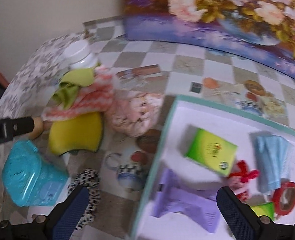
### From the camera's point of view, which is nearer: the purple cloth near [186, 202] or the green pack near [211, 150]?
The purple cloth.

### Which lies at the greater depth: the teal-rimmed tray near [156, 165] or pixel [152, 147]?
Pixel [152, 147].

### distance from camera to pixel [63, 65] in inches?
15.2 inches.

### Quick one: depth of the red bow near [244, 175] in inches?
6.7 inches.

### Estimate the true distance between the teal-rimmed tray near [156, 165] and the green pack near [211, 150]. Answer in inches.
3.0 inches.

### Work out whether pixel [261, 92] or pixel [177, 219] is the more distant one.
Pixel [261, 92].

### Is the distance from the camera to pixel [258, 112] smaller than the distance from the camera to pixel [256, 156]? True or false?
False.

